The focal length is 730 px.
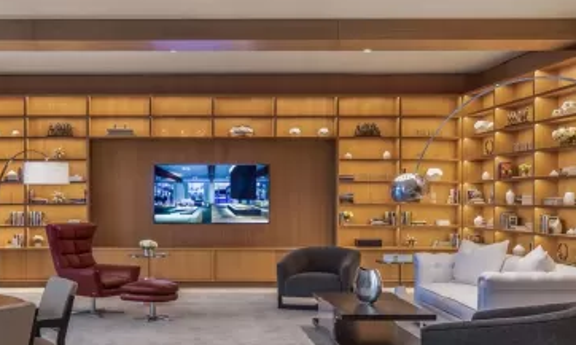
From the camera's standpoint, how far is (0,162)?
1015 cm

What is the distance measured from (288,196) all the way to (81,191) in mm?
3059

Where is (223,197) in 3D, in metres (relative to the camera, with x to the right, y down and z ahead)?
(-0.96, 0.38, 10.82)

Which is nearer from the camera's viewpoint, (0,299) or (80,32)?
(0,299)

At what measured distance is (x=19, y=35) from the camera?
23.1 feet

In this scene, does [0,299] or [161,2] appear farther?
[161,2]

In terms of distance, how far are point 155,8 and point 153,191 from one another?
4.36 meters

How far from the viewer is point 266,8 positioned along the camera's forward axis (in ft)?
22.8

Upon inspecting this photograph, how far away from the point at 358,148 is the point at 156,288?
4.55 meters

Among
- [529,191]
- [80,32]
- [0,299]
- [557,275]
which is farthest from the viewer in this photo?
[529,191]

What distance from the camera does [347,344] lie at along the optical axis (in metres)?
6.27

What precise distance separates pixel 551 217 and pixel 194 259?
182 inches

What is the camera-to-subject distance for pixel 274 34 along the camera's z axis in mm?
7350

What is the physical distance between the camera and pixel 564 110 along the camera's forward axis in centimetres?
858

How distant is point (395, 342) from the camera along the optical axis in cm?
639

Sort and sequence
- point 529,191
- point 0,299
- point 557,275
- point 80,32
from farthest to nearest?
point 529,191, point 80,32, point 557,275, point 0,299

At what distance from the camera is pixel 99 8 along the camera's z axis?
6.74 meters

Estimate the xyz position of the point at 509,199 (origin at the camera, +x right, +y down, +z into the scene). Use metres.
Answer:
(2.72, 0.35, 9.63)

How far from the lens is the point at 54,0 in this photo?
6426mm

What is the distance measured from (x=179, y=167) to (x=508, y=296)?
5.86 m

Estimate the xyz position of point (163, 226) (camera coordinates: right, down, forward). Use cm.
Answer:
(-186, 80, 1073)

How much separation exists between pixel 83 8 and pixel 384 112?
551 cm

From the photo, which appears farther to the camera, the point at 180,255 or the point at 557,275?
the point at 180,255
